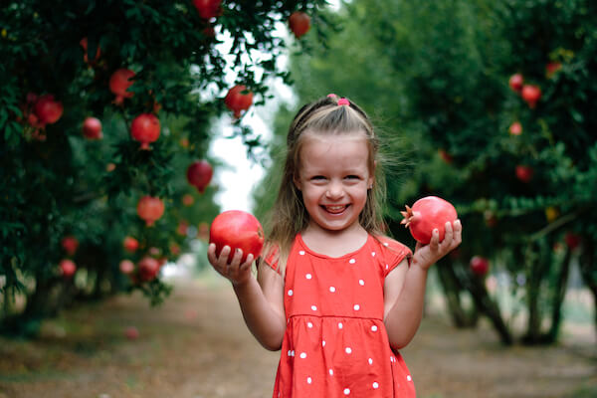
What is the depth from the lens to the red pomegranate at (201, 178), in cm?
339.8
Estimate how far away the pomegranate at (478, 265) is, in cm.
665.6
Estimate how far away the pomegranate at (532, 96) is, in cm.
400.8
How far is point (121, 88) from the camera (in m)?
2.453
